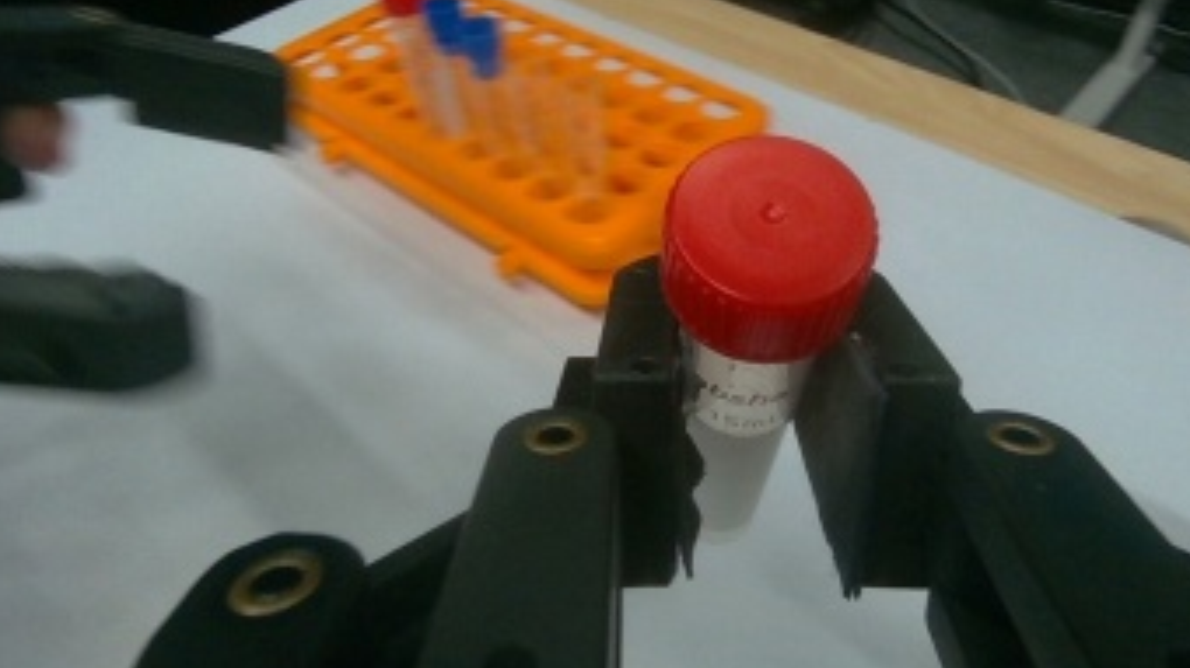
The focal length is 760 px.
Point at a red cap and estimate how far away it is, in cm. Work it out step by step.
Position in the image: (768, 218)
Opposite edges: (770, 138), (770, 361)
Span in the image = 361 - 138 = 223 px
Actual span ≈ 2.5 cm
Depth = focal length × actual span / span in the image = 760 × 2.5 / 223 = 8.5 cm
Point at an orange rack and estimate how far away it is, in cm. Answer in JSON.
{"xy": [568, 229], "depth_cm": 29.6}
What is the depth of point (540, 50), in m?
0.39
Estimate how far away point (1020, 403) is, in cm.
29.0
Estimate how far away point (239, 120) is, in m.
0.19
